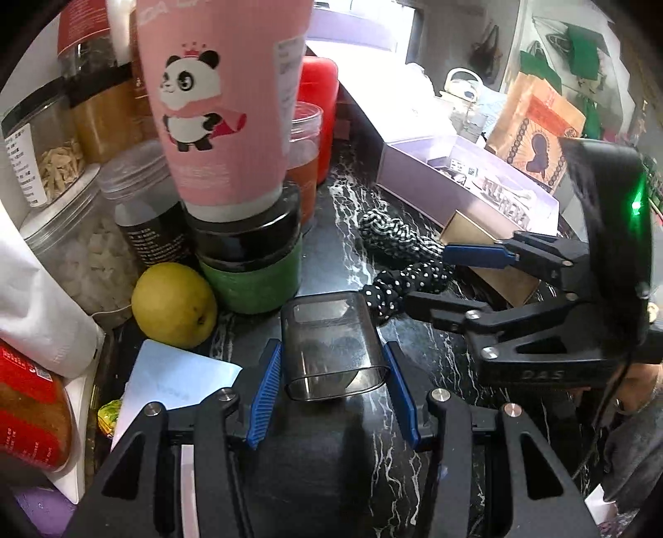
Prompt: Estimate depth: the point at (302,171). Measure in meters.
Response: 0.179 meters.

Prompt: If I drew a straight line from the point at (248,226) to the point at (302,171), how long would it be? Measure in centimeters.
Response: 8.1 centimeters.

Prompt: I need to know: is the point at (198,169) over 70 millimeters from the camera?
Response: Yes.

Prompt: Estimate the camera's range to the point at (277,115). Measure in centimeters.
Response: 8.8 centimeters.

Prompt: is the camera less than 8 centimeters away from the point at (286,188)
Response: No.

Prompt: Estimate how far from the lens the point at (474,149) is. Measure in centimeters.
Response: 35.6 centimeters.

